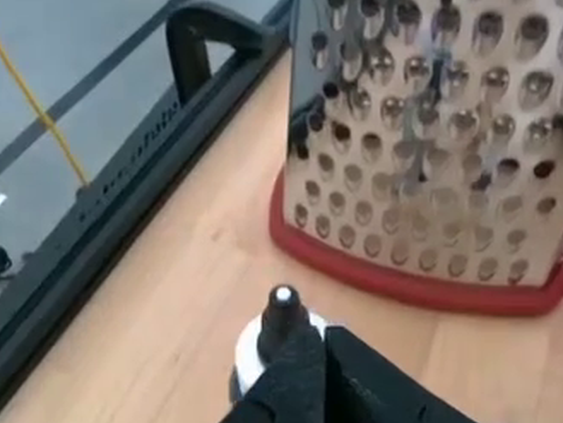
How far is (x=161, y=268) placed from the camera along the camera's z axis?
11.01 inches

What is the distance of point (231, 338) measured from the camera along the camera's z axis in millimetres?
250

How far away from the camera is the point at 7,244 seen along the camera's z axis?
1.388 meters

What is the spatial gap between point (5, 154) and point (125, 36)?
66.6 cm

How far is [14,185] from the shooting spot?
1533 mm

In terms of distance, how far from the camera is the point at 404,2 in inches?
7.09

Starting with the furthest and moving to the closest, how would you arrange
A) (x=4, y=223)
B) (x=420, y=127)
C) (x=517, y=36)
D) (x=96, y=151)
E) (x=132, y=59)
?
(x=132, y=59) → (x=96, y=151) → (x=4, y=223) → (x=420, y=127) → (x=517, y=36)

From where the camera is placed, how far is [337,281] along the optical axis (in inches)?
10.59

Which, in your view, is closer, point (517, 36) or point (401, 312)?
point (517, 36)

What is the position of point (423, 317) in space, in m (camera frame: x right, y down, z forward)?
(0.065, 0.049, 0.253)

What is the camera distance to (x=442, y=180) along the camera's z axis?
217mm

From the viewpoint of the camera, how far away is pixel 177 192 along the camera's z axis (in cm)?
31.6

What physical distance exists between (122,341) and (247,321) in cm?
5.9

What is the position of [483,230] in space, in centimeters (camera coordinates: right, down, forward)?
(8.3, 0.8, 22.9)

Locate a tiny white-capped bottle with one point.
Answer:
(279, 338)

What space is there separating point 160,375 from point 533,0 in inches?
7.78

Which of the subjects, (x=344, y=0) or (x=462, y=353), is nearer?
(x=344, y=0)

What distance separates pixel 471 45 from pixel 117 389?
193 millimetres

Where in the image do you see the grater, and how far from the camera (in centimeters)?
(468,107), 19.5 centimeters
